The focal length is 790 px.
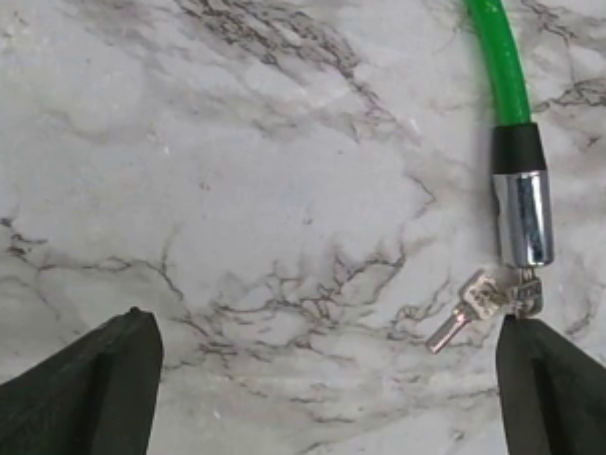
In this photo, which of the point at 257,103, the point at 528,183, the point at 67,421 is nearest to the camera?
the point at 67,421

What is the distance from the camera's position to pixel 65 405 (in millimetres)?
104

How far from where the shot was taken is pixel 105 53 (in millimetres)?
266

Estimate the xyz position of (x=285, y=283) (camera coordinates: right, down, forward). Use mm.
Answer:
(-6, 21, 299)

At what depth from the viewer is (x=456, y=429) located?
337 millimetres

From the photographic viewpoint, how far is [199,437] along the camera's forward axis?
296mm

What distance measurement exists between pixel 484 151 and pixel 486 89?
0.025 meters

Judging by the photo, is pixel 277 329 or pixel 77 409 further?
pixel 277 329

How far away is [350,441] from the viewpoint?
319 millimetres

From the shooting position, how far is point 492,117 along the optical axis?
0.320 metres

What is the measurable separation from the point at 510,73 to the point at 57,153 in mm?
171

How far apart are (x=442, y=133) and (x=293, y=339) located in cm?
10.1

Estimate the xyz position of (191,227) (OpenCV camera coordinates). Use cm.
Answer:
(-3.9, 0.0, 28.4)

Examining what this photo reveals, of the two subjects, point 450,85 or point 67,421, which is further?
point 450,85

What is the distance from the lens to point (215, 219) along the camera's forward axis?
287 mm

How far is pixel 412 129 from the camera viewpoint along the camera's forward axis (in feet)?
1.013

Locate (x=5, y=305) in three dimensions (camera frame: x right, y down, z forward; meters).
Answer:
(-0.098, 0.026, 0.266)

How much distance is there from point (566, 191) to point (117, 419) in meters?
0.263

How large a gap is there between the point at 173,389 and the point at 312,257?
7.0cm

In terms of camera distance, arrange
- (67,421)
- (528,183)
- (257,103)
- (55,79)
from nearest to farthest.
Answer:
(67,421) → (55,79) → (257,103) → (528,183)

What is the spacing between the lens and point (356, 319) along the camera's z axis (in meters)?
0.312

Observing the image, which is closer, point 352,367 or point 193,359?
point 193,359
